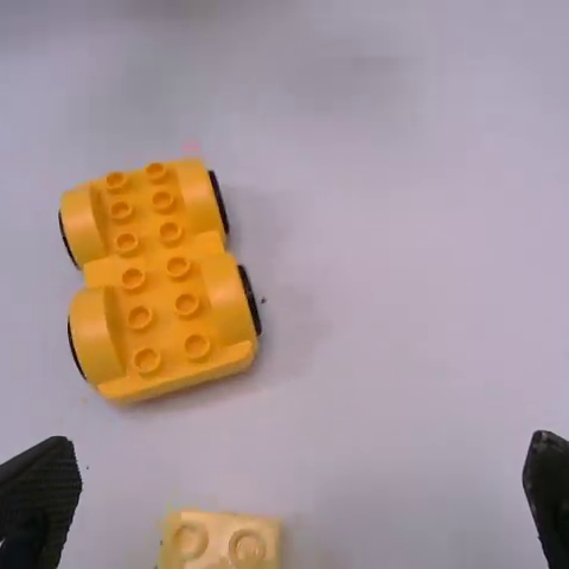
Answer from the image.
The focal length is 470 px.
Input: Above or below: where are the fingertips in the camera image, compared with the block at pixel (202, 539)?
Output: above
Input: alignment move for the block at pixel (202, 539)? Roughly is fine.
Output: 26 millimetres to the left / 43 millimetres down
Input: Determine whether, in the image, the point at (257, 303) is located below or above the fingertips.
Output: above
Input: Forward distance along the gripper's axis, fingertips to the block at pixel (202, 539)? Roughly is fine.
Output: 13 millimetres
